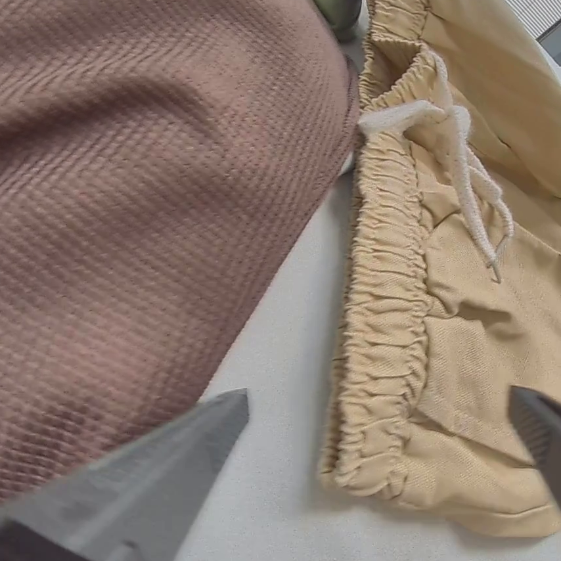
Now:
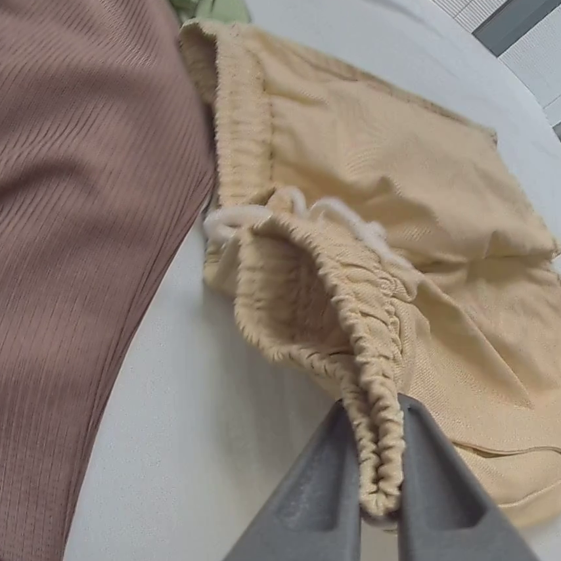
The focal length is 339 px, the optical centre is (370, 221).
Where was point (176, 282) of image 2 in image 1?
[297, 276]
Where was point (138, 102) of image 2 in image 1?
[267, 35]
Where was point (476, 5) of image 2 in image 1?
[532, 14]
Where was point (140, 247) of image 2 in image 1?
[267, 222]
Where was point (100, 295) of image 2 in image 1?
[209, 287]
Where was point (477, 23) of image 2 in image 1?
[535, 34]
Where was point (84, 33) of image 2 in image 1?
out of view
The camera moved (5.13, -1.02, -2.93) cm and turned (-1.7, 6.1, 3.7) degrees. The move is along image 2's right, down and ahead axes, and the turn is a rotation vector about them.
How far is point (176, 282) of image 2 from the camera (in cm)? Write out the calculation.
In image 1: (297, 276)
Lens distortion: too large to triangulate
Depth ≈ 13.6 cm
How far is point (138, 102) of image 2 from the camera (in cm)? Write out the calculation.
In image 1: (267, 35)
Lens distortion: too large to triangulate
Depth ≈ 12.3 cm
